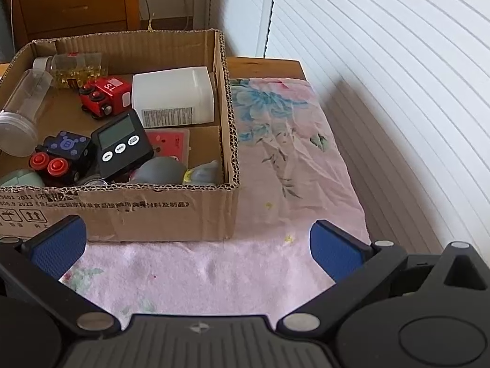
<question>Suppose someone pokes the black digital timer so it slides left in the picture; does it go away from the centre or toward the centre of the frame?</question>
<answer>Away from the centre</answer>
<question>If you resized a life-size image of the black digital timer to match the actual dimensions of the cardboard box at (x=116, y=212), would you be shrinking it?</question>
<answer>No</answer>
